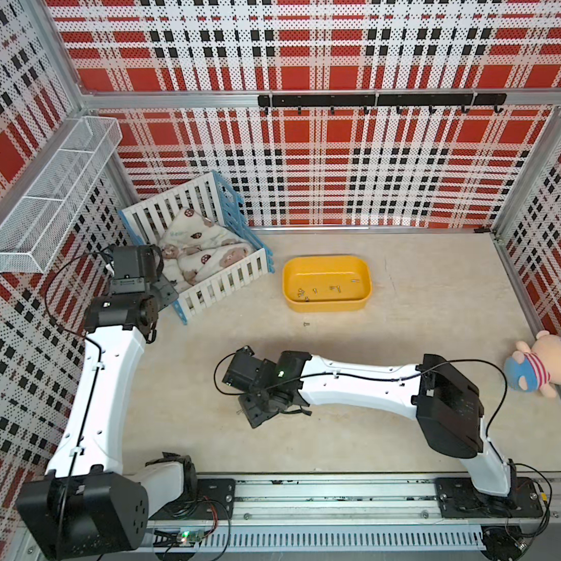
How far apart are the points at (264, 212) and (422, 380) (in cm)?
88.5
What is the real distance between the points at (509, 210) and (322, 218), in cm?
59.3
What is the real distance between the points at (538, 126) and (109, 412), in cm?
115.0
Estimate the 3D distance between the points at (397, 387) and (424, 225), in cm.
87.2
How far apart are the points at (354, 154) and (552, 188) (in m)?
0.545
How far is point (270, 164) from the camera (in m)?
1.100
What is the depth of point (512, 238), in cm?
122.1
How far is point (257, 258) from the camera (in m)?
1.058
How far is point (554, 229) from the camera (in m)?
1.010
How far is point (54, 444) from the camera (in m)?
0.836
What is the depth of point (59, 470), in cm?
38.9
